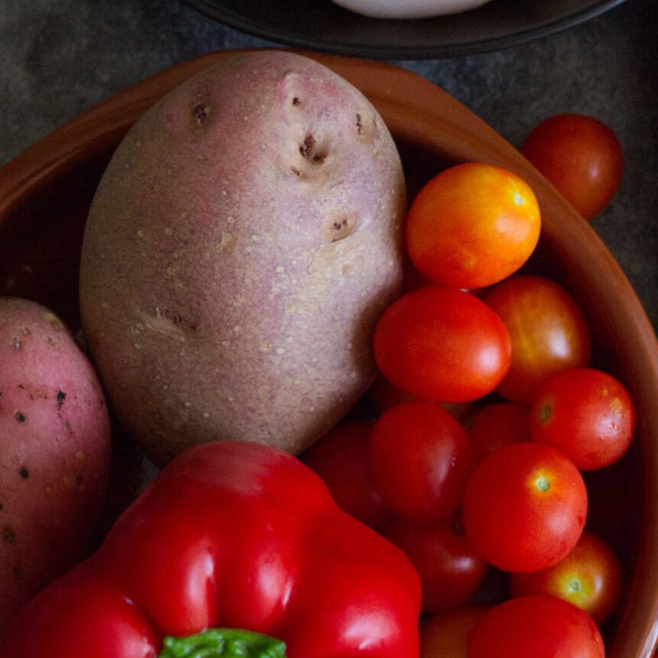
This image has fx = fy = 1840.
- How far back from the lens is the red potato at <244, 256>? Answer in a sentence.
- The picture puts the red potato at <244, 256> at a depth of 16.2 inches.
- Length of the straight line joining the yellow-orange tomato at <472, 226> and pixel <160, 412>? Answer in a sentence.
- The 3D distance between the yellow-orange tomato at <472, 226> and pixel <160, 412> comes to 3.3 inches.
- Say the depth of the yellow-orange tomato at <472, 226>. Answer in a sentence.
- Seen from the camera, the yellow-orange tomato at <472, 226> lies at a depth of 16.6 inches.
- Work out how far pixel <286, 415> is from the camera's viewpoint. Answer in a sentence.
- The z-distance from the camera to pixel <286, 415> is 16.9 inches.
